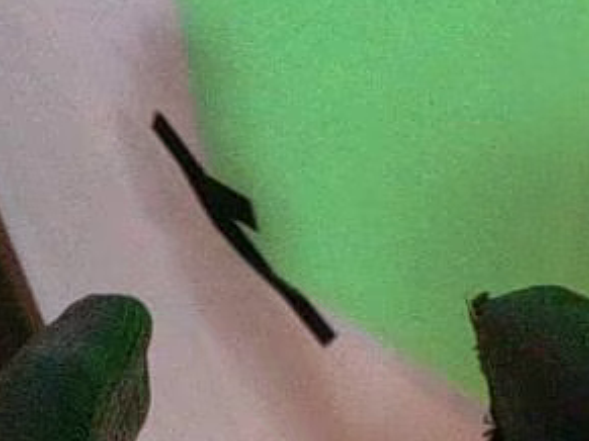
Which has the lower depth value, pixel (187,174) or pixel (533,373)? Answer in a sentence.
Pretty sure it's pixel (533,373).
Need to know how much deeper pixel (266,282) is than pixel (490,359). Answer in a sentence.
The gap is 20.9 centimetres.
I'm trying to figure out if pixel (181,128) or pixel (112,300) is closer to the camera. Which? Tell me briefly.
Looks like pixel (112,300).
Using depth, how far is pixel (533,373) from pixel (187,174)? Tell me briefly.
About 23.5 centimetres apart.
How far does pixel (63,393) lie from the point of view of this shot? Tell me briefly.
Estimated at 7.3 centimetres.
